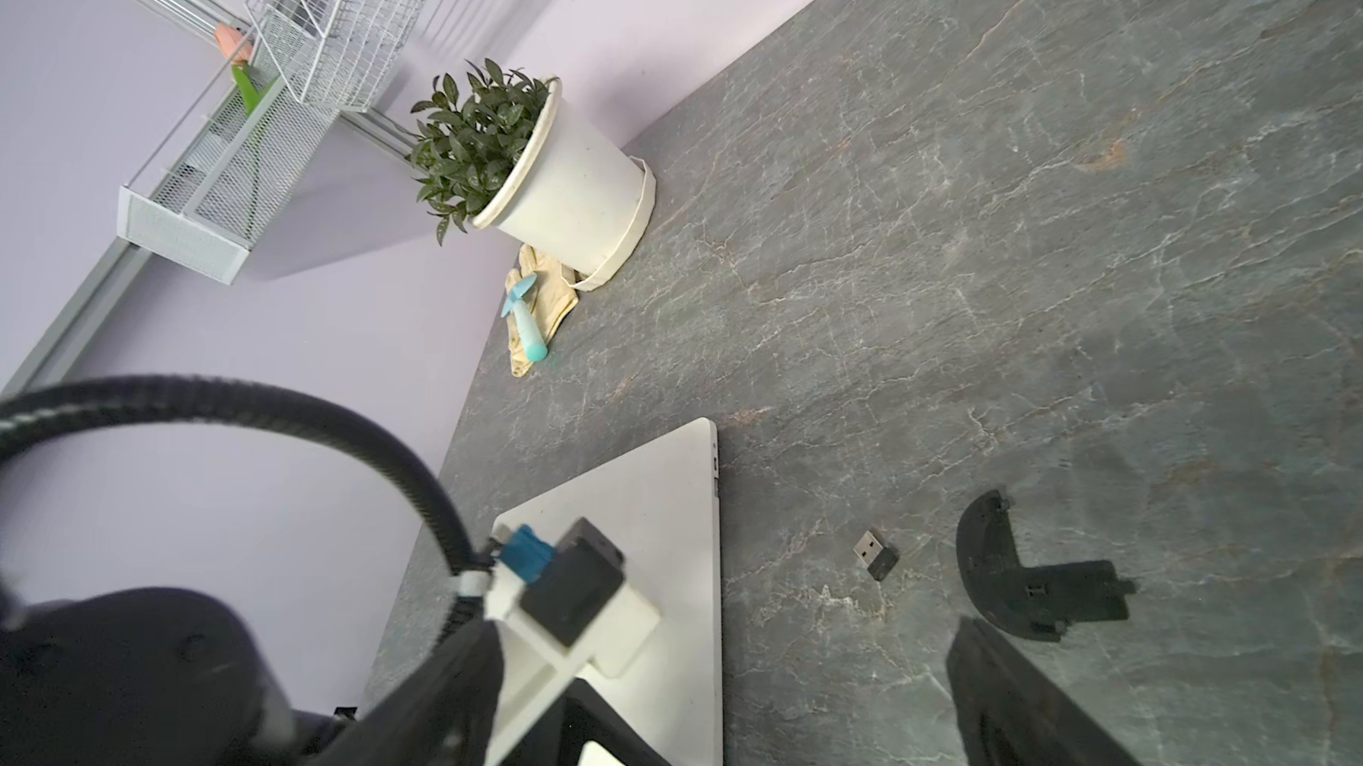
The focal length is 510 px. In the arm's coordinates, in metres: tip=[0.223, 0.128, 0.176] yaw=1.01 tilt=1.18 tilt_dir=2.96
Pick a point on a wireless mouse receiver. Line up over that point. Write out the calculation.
Wireless mouse receiver: pixel (878, 552)
Where the gripper would land: (1011, 689)
Offset right in the picture ≈ -0.043 m
Offset up in the picture ≈ 0.054 m
Picture right, in the arm's axes = (cos(yaw), sin(yaw)) = (cos(1.01), sin(1.01)) = (0.532, 0.847)
Picture up, in the arm's axes = (-sin(yaw), cos(yaw)) = (-0.847, 0.532)
Move = offset right × picture right + offset up × picture up = -0.043 × (0.532, 0.847) + 0.054 × (-0.847, 0.532) = (-0.069, -0.008) m
Target = tip + move = (0.223, 0.128) + (-0.069, -0.008) = (0.154, 0.120) m
Length of the move = √((-0.069)² + (-0.008)²) = 0.069 m
Lined up before the move (within 0.02 m)? 0.069 ≥ 0.02, so no
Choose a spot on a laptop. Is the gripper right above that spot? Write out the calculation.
Laptop: pixel (666, 520)
Where the gripper would land: (1011, 689)
Offset right in the picture ≈ -0.186 m
Offset up in the picture ≈ 0.093 m
Picture right, in the arm's axes = (cos(yaw), sin(yaw)) = (cos(1.01), sin(1.01)) = (0.532, 0.847)
Picture up, in the arm's axes = (-sin(yaw), cos(yaw)) = (-0.847, 0.532)
Move = offset right × picture right + offset up × picture up = -0.186 × (0.532, 0.847) + 0.093 × (-0.847, 0.532) = (-0.178, -0.108) m
Target = tip + move = (0.223, 0.128) + (-0.178, -0.108) = (0.045, 0.020) m
Length of the move = √((-0.178)² + (-0.108)²) = 0.208 m
Lined up (within 0.02 m)? 0.208 ≥ 0.02, so no
